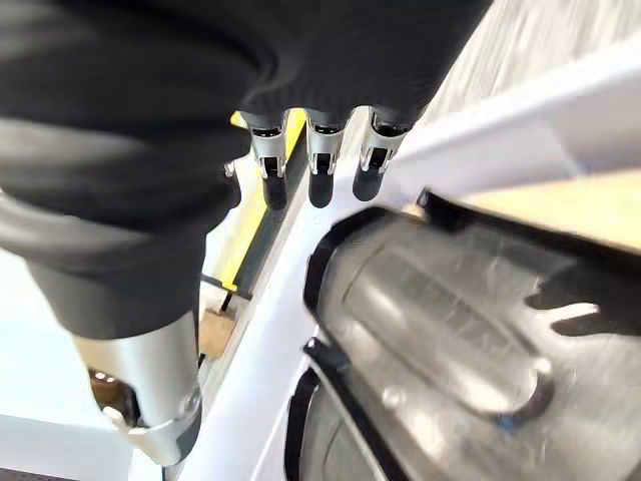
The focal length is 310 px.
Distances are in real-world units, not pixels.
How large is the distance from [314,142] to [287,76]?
3.50 inches

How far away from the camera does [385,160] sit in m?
0.15

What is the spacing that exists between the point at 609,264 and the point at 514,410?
0.08 metres

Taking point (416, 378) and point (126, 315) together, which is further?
point (416, 378)

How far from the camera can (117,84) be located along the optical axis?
0.04 metres

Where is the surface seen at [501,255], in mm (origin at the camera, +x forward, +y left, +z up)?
(181, -112, 0)

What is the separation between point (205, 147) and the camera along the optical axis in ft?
0.18

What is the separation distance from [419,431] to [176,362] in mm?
154

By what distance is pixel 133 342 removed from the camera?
6.9cm

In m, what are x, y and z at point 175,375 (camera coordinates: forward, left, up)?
(0.080, 0.033, -0.030)

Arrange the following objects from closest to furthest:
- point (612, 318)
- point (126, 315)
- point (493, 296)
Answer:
1. point (126, 315)
2. point (612, 318)
3. point (493, 296)

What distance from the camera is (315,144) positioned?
153 mm

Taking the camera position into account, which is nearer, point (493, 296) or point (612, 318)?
point (612, 318)

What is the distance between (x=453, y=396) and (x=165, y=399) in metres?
0.15

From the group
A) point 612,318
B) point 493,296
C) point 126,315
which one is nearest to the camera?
point 126,315

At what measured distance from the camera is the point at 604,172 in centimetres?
17.2

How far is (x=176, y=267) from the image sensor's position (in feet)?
0.21

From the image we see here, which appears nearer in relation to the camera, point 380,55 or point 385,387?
point 380,55

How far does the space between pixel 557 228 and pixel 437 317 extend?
0.254 feet

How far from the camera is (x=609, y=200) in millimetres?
149

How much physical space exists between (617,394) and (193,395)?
15.8 cm

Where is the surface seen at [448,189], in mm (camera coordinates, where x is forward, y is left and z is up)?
(249, -112, 52)

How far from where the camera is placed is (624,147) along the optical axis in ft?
0.51
